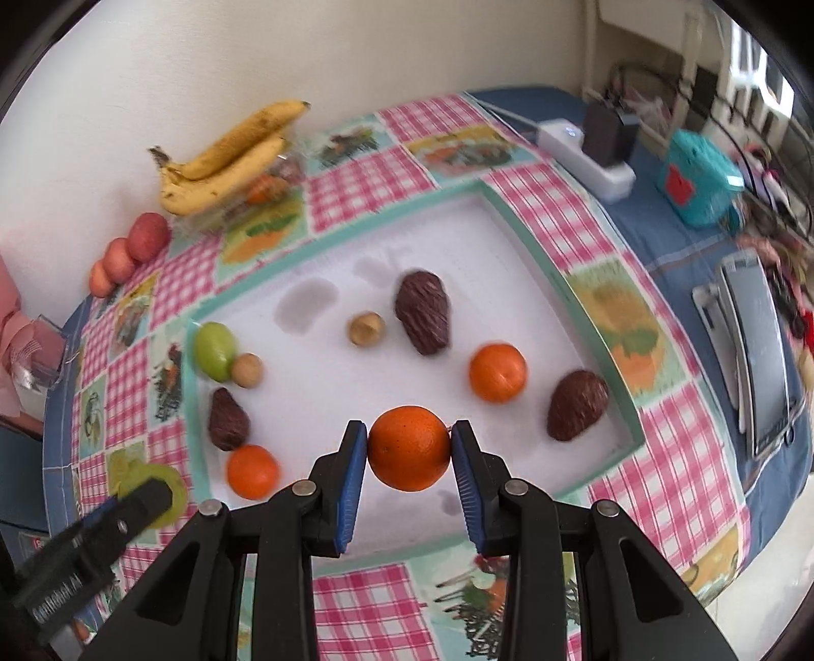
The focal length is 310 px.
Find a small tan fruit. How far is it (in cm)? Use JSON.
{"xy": [366, 329], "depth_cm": 20.0}
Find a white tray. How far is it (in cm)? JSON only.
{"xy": [323, 382], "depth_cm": 21.4}
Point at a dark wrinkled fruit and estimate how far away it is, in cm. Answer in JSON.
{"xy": [580, 395], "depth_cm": 15.0}
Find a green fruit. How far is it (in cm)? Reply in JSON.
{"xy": [216, 347], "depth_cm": 21.4}
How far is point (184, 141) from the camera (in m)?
0.30
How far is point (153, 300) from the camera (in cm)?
30.7
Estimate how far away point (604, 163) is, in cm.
21.1
